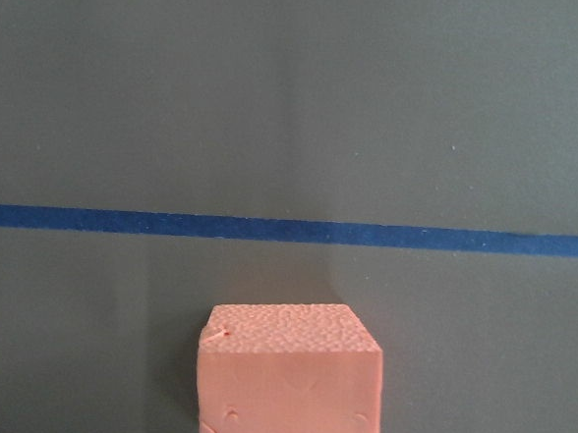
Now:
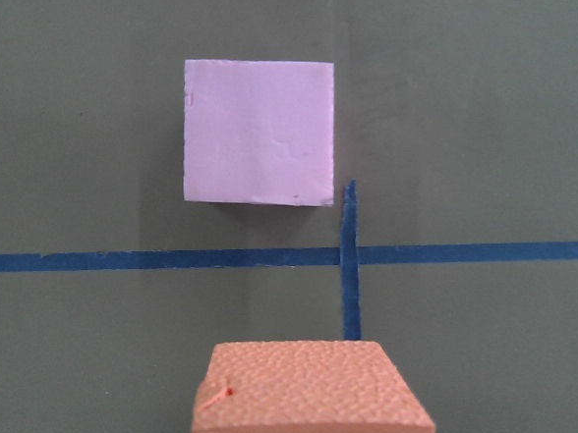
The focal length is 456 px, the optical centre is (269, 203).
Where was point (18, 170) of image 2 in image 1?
out of view
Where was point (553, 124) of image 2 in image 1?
[104, 62]
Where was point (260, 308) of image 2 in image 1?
out of view
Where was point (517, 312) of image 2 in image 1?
[42, 293]
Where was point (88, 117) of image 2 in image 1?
out of view
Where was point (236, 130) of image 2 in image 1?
out of view
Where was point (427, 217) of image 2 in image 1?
out of view
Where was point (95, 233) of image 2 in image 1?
out of view
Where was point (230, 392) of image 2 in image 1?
moved
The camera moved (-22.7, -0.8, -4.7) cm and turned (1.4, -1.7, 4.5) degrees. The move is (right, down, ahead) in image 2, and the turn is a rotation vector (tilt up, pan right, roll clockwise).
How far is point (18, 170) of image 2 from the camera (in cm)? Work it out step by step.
In image 1: out of view, so can't triangulate
Estimated depth ≈ 25.3 cm
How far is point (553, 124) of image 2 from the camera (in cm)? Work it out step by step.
In image 1: (104, 62)
Lens distortion: small
With the camera's turn undone = (104, 62) rotated by (-1.4, 1.7, -4.5) degrees = (110, 88)
Disparity in x = 110 − 553 = -443 px
Pixels from centre = 110 − 269 = -159 px
Depth = (focal length × move right − pixels from centre × move ahead) ÷ disparity = (456 × (-22.7) − (-159) × (-4.7)) ÷ (-443) = (-10351.2 − 747.3) ÷ (-443) = -11098.5 ÷ (-443) = 25.1 cm
